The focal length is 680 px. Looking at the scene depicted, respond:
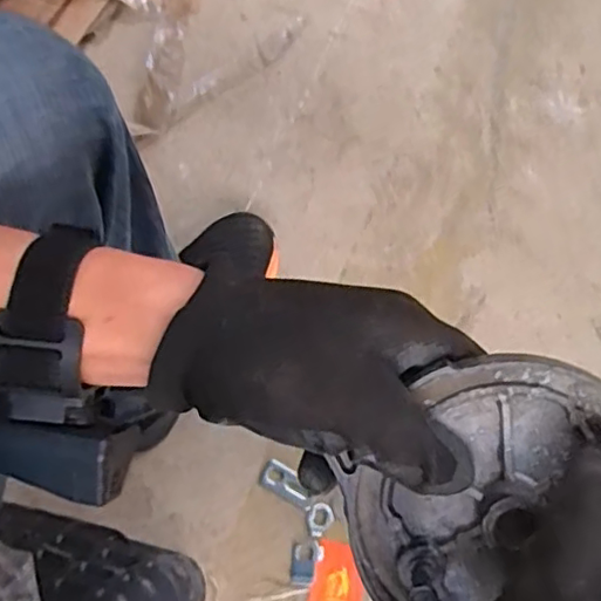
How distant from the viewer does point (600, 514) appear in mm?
225

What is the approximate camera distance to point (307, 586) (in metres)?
0.68

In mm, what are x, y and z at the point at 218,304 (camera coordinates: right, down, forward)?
(-28, 0, 239)

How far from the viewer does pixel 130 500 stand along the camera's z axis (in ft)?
2.36

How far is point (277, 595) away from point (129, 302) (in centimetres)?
52.5

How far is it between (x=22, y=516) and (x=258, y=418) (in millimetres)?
562

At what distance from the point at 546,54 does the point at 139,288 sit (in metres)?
0.72

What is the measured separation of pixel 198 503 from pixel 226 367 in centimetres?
51.3

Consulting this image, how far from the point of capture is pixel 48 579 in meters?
0.57

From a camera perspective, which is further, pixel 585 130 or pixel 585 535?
pixel 585 130

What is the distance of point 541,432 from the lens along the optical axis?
274mm

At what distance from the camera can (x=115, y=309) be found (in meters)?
0.25

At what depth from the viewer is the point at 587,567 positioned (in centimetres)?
21.5

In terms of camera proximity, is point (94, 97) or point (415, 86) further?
point (415, 86)

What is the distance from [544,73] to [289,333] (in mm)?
695

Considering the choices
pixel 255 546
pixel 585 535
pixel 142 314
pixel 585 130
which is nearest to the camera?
pixel 585 535

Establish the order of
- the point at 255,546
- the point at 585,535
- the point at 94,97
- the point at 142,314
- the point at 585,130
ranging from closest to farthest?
the point at 585,535 < the point at 142,314 < the point at 94,97 < the point at 255,546 < the point at 585,130

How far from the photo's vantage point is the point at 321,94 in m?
0.81

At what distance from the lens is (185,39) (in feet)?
2.79

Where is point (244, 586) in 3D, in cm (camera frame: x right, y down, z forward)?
(-5.3, 27.4, 69.6)

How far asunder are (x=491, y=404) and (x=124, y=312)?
146 millimetres

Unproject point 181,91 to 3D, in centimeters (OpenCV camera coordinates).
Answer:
(-14.9, -26.2, 83.4)

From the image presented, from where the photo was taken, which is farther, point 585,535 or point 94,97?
point 94,97
